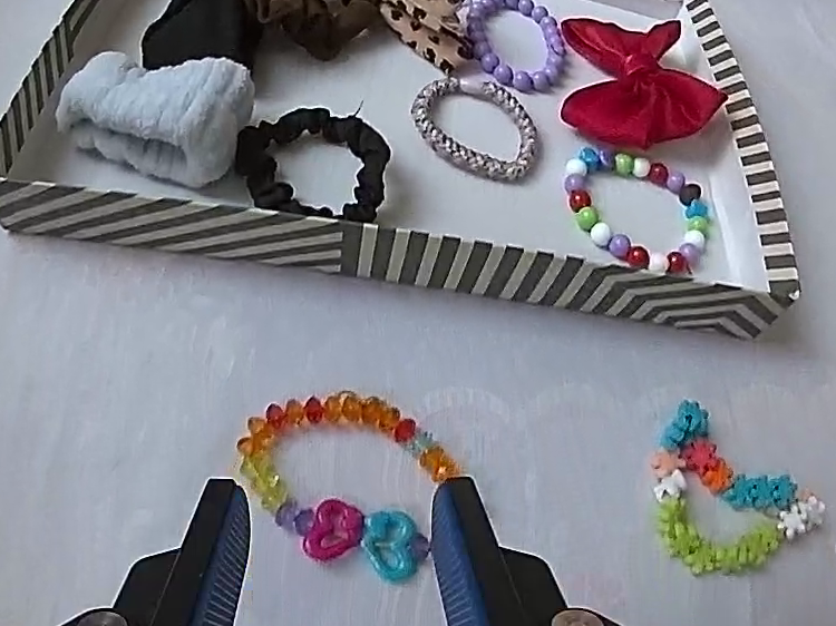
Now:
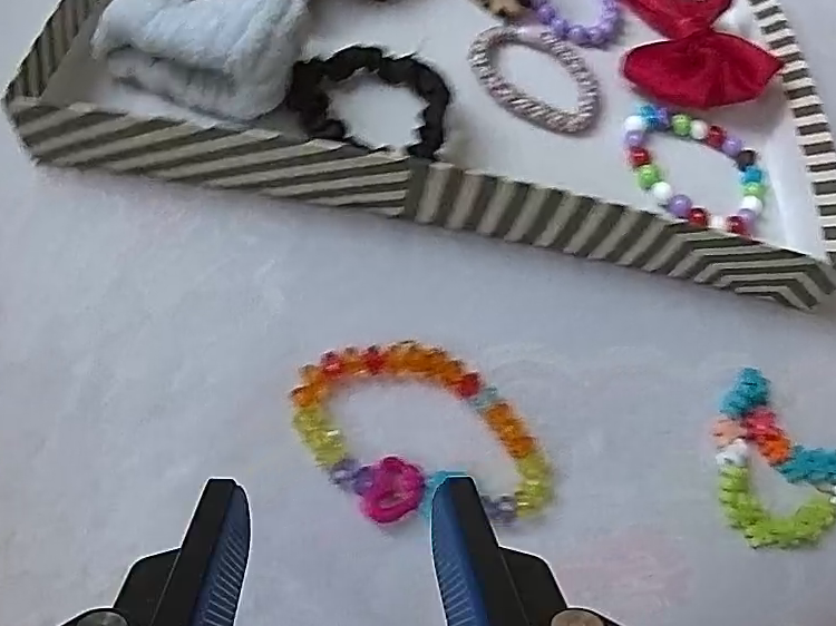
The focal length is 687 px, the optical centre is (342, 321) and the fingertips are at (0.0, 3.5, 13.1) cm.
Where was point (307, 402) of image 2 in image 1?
[253, 450]
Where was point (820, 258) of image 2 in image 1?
[759, 290]
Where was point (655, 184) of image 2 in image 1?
[595, 225]
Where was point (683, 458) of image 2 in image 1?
[621, 492]
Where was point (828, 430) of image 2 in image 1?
[773, 456]
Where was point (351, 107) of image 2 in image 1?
[297, 168]
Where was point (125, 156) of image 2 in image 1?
[87, 225]
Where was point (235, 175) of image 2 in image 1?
[187, 240]
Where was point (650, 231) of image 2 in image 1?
[580, 275]
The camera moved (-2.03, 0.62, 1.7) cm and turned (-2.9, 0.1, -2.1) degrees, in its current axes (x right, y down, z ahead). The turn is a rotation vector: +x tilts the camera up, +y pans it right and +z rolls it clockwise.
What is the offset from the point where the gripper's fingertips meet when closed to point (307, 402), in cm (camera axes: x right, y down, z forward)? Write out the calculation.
Match in image 1: (253, 450)
Lens distortion: small
Corrected for the turn = (253, 450) rotated by (2.9, -0.1, 2.1) degrees = (249, 411)
Shift in x = 249 - 307 = -58 px
Pixels from centre = 249 - 342 = -93 px
Depth = (focal length * move right - pixels from centre * move ahead) / shift = (687 * (-2.03) - (-93) * 1.7) / (-58) = (-1394.61 - (-158.1)) / (-58) = -1236.51 / (-58) = 21.3 cm
Right of the camera = (x - centre x) * depth / focal length = (307 - 342) * 21.3 / 687 = -1.1 cm
Down from the camera = (y - centre y) * depth / focal length = (402 - 321) * 21.3 / 687 = 2.5 cm
From the fingertips = (right, down, depth) - fingertips = (-1.1, 2.5, 21.3) - (0.0, 3.5, 13.1) = (-1.1, -1.0, 8.2) cm
Between the fingers? no
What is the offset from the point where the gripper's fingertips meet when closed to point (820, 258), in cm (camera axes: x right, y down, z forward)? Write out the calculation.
Match in image 1: (759, 290)
Lens distortion: too large to triangulate
Depth: about 23.5 cm
Right of the camera: about 19.9 cm
Down from the camera: about -2.6 cm
From the fingertips = (right, down, depth) - fingertips = (19.9, -2.6, 23.5) - (0.0, 3.5, 13.1) = (19.9, -6.1, 10.4) cm
Between the fingers? no
